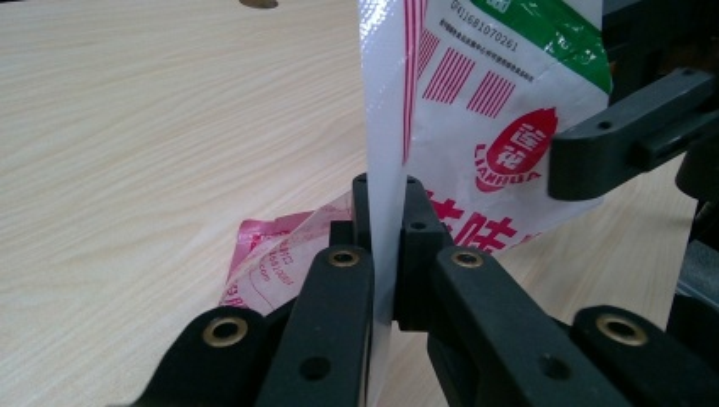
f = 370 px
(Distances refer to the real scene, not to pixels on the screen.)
What's the length of the vector from the spot at pixel <373, 260> to the spot at pixel <167, 331>? Round it. Say it as you would aloud. fourteen centimetres
What distance separates the spot at pixel <46, 389> from the camera? Round it. Say it as you would aloud. fifteen centimetres
I need to know: is the spot at pixel <275, 324> nearer the camera than the spot at pixel <167, 331> is? Yes or no? yes
